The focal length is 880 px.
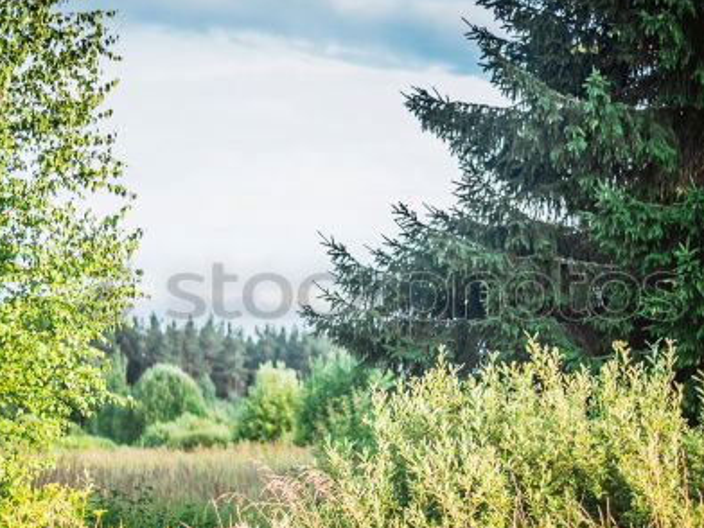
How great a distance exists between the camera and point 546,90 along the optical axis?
1322 centimetres

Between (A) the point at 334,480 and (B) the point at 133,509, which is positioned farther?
(B) the point at 133,509

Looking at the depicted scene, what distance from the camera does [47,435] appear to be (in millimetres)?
10567

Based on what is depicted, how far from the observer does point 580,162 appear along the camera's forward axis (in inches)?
534

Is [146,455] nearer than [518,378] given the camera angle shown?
No

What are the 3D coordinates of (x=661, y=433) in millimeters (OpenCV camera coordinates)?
(3215, 1765, 8961)

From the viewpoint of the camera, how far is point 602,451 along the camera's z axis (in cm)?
900

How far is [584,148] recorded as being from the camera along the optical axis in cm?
1303

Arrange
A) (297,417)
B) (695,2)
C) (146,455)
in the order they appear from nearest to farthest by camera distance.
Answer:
(695,2), (146,455), (297,417)

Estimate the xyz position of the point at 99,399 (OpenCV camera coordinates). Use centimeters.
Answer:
(-321, 175, 1133)

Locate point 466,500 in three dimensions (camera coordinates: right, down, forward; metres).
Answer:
(1.16, 2.38, 8.73)

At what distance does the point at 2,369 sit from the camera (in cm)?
1055

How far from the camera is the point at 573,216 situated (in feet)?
46.0

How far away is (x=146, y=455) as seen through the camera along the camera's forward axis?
105 ft

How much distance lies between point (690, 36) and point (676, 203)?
8.54ft

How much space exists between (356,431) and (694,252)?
6.78 metres

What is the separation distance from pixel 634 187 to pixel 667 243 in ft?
4.03

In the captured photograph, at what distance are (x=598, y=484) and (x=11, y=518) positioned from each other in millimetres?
6632

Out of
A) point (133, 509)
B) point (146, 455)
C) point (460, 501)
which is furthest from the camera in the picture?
point (146, 455)

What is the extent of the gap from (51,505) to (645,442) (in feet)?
22.2

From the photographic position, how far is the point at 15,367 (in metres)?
10.6

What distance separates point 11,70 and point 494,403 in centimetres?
722
